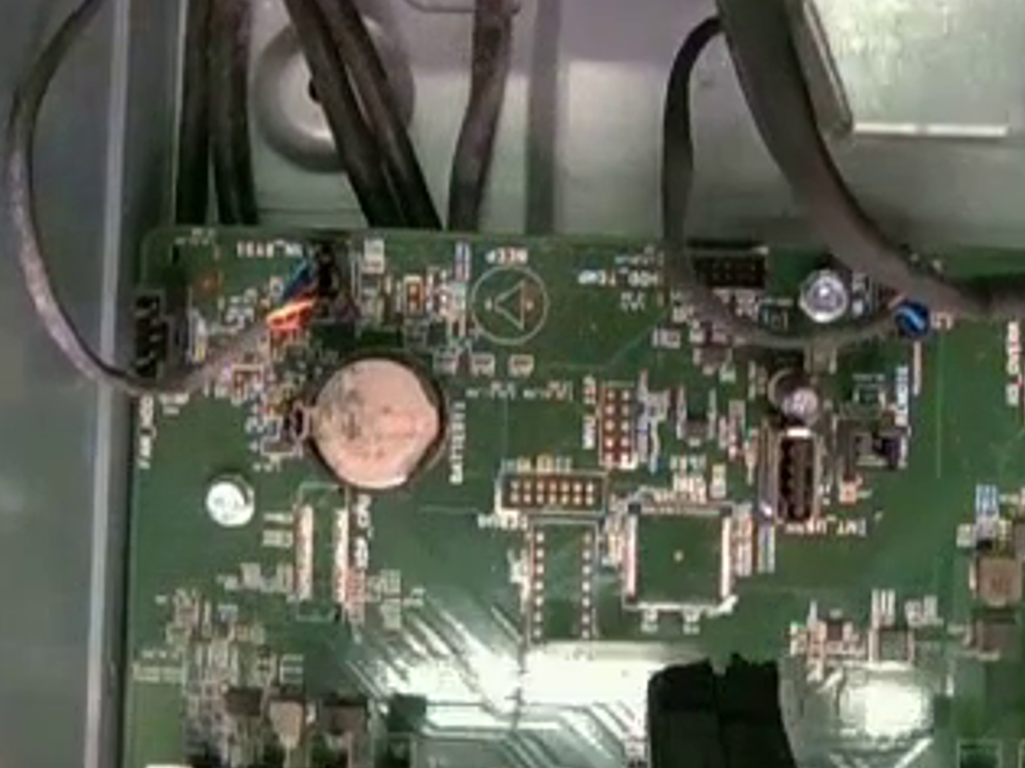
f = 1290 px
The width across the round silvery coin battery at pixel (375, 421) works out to 21 millimetres.
